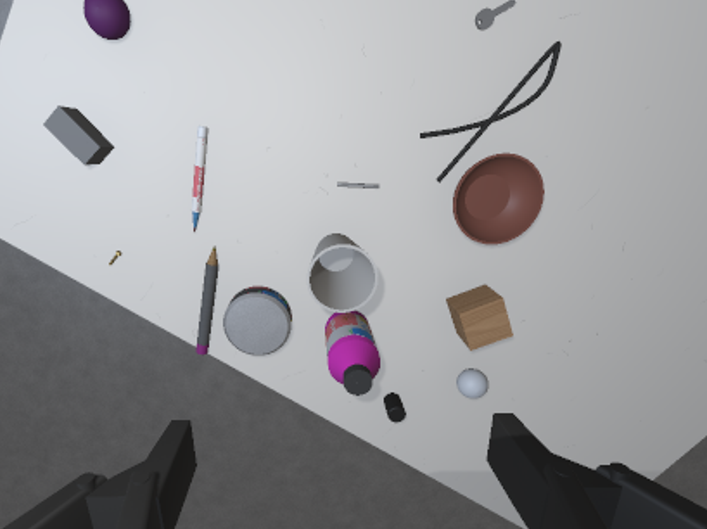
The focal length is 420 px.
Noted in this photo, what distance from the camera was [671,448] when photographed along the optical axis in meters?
0.66

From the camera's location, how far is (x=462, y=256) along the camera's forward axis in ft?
1.79

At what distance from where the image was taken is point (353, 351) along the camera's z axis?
0.45m

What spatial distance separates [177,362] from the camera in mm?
1394

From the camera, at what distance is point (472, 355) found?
1.918 ft

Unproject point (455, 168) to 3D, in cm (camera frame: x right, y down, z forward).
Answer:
(11.2, -10.5, 51.8)

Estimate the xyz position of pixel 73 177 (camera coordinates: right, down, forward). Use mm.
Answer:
(-331, -100, 470)

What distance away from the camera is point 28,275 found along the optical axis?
1.26m

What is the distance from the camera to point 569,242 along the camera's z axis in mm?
557

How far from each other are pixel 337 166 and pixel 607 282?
14.60 inches

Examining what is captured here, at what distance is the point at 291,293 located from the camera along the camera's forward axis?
0.54 meters
